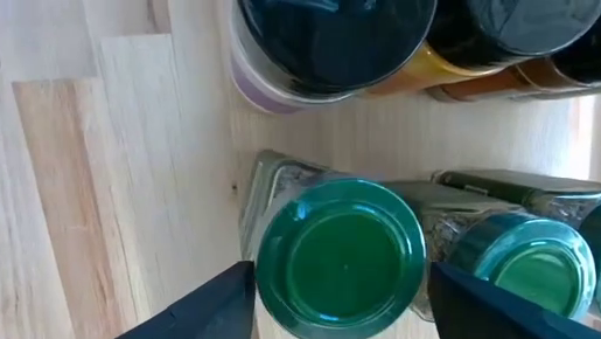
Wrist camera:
[INFO] the green lid at 339,275 lateral position vs fingertips: 0.3 cm left.
